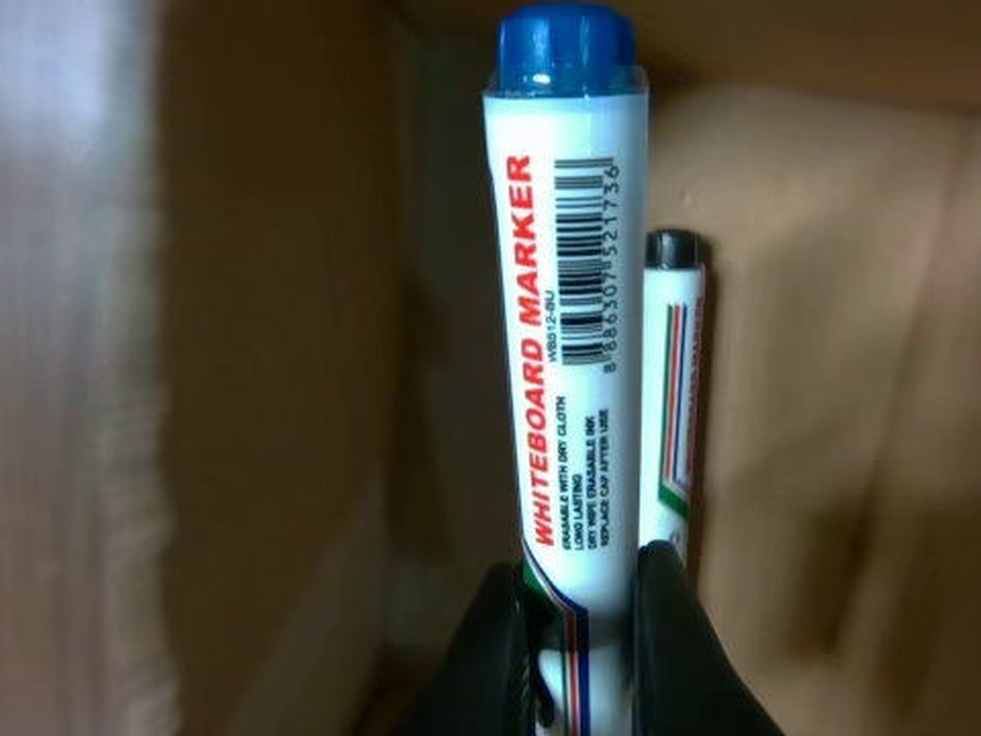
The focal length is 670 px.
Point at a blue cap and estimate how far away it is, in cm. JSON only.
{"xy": [567, 58], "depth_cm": 5.9}
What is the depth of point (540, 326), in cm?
6.6
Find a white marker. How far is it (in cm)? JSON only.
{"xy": [677, 272], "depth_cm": 16.2}
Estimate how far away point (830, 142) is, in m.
0.163
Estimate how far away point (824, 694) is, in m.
0.199
